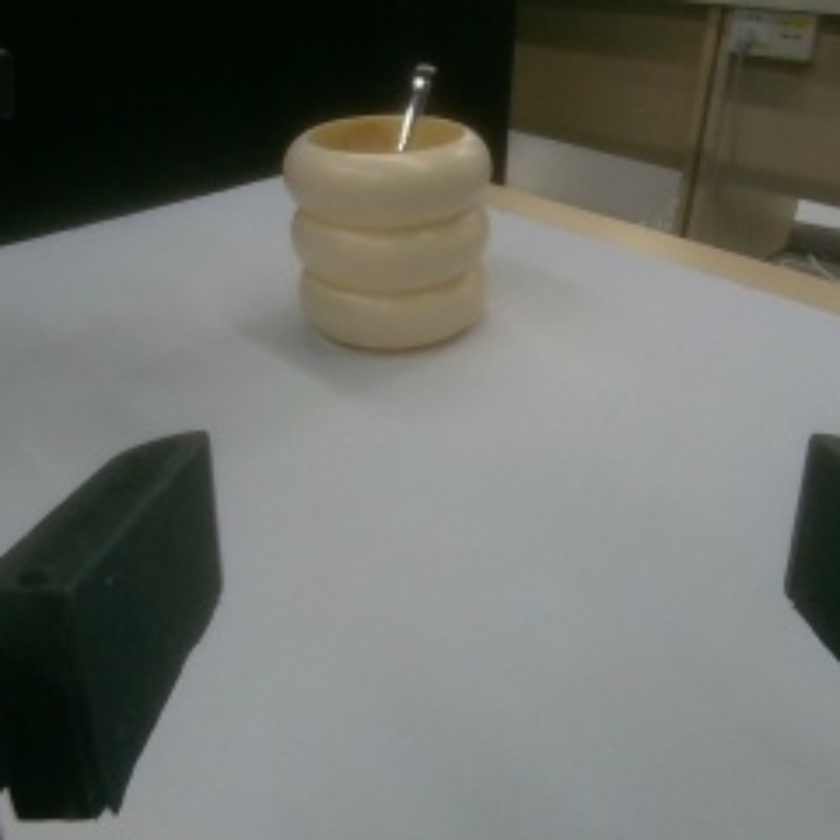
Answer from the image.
Does the cup at (390,232) surpass 40 millimetres in width? Answer yes or no.
Answer: yes
Estimate how far from the lens the cup at (390,232) is.
Answer: 358 millimetres
